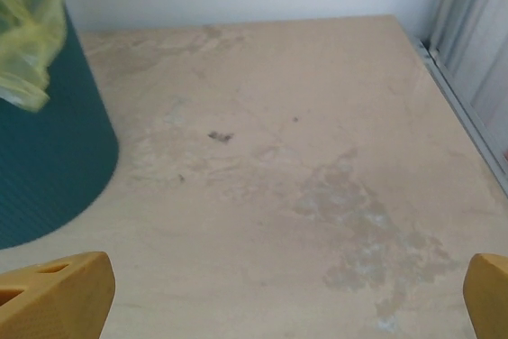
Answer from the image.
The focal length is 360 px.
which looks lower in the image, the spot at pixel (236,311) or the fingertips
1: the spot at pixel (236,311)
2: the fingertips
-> 1: the spot at pixel (236,311)
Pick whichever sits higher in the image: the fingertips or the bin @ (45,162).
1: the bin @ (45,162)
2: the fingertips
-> 1: the bin @ (45,162)
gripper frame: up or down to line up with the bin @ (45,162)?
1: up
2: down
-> 2: down
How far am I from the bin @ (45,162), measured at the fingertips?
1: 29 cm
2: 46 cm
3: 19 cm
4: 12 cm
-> 1: 29 cm
